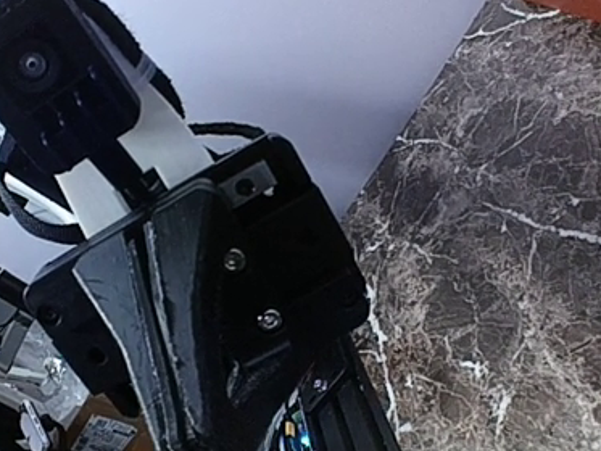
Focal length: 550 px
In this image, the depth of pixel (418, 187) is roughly 58.8 cm.
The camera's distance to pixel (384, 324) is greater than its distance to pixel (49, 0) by 38.2 cm.
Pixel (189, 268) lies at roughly 12.7 cm from the camera.
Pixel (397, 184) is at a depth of 63.5 cm.
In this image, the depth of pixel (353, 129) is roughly 74.3 cm.
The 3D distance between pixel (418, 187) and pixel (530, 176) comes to 17.5 cm.
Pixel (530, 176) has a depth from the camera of 42.4 cm.
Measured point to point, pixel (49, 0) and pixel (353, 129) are 64.1 cm apart.
